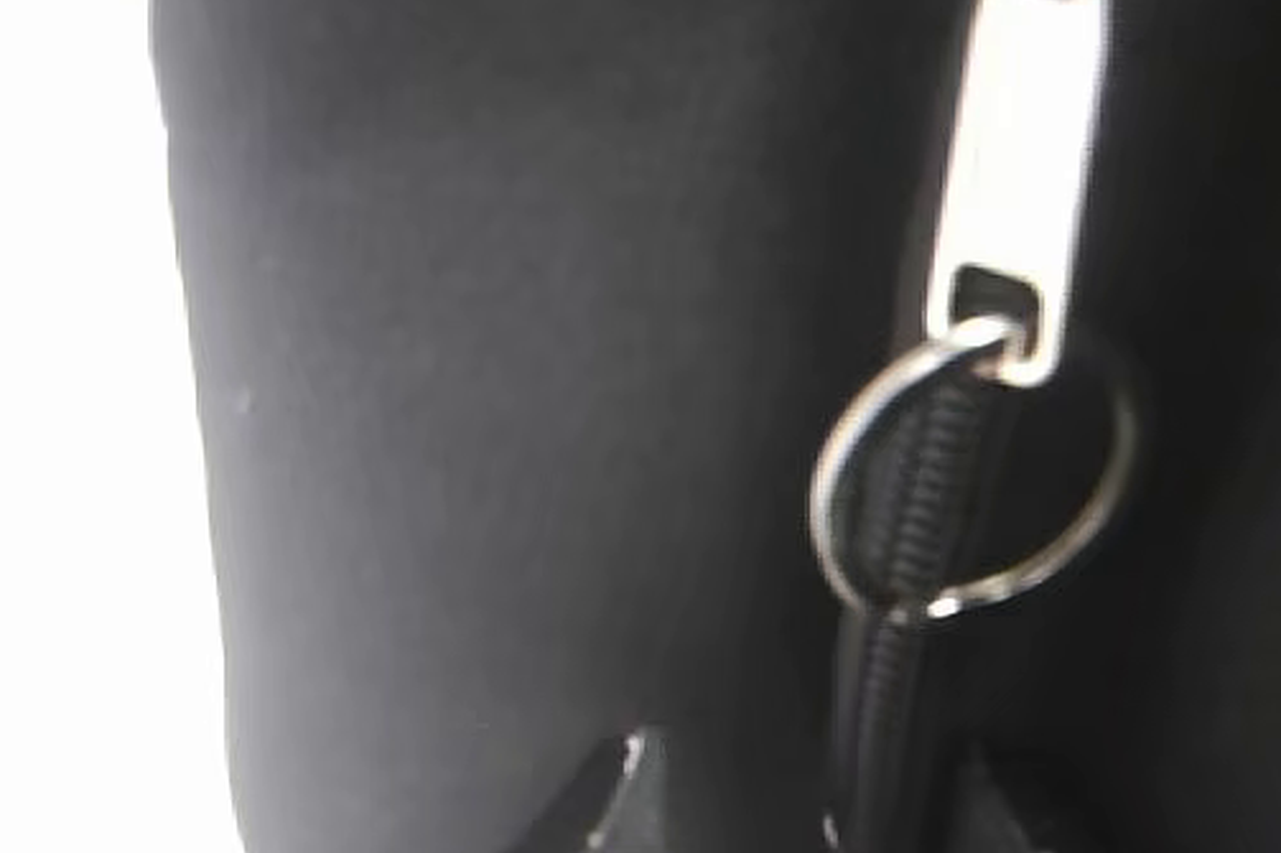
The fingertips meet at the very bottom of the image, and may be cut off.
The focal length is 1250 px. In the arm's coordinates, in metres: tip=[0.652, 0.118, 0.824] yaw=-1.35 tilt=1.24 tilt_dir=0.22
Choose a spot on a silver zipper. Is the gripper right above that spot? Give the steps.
Silver zipper: at (971, 434)
Where the gripper would land: (800, 823)
Offset right in the image ≈ 0.012 m
Offset up in the image ≈ 0.004 m
Image right, in the arm's axes = (cos(yaw), sin(yaw)) = (cos(-1.35), sin(-1.35)) = (0.219, -0.976)
Image up, in the arm's axes = (-sin(yaw), cos(yaw)) = (0.976, 0.219)
Move = offset right × image right + offset up × image up = 0.012 × (0.219, -0.976) + 0.004 × (0.976, 0.219) = (0.007, -0.011) m
Goal = tip + move = (0.652, 0.118) + (0.007, -0.011) = (0.659, 0.107) m
Distance to move = √(0.007² + (-0.011)²) = 0.013 m
Lined up (within 0.02 m)? 0.013 < 0.02, so yes
